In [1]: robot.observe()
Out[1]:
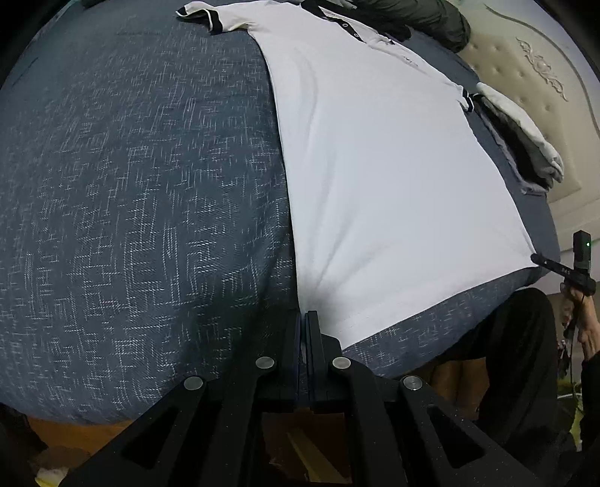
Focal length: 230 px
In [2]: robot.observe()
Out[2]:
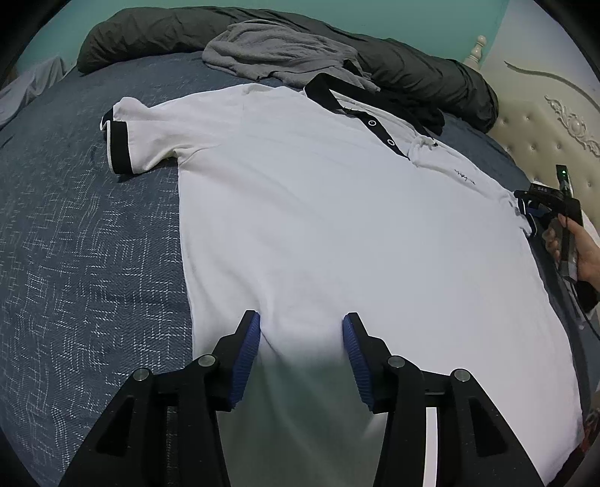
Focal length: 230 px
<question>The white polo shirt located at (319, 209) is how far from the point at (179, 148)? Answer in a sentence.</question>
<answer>That's roughly 0.120 m.</answer>
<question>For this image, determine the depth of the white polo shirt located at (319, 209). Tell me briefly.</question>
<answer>0.163 m, roughly.</answer>
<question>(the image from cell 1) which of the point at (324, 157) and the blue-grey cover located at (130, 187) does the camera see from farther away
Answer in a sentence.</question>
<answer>The point at (324, 157) is farther.</answer>
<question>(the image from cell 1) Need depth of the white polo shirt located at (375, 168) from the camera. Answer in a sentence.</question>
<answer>It's 0.217 m away.</answer>
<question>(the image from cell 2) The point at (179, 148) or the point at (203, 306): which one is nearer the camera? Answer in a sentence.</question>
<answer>The closer one is the point at (203, 306).</answer>
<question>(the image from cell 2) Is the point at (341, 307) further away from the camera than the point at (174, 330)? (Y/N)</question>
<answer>Y</answer>
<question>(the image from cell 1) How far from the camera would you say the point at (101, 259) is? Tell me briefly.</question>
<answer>Around 0.119 m.</answer>
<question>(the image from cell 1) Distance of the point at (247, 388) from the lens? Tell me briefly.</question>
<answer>Close to 0.063 m.</answer>
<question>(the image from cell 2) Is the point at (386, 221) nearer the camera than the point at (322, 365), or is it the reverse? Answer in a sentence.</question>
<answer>The nearer one is the point at (322, 365).</answer>
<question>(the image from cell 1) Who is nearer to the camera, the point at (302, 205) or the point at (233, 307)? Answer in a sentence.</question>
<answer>The nearer one is the point at (233, 307).</answer>
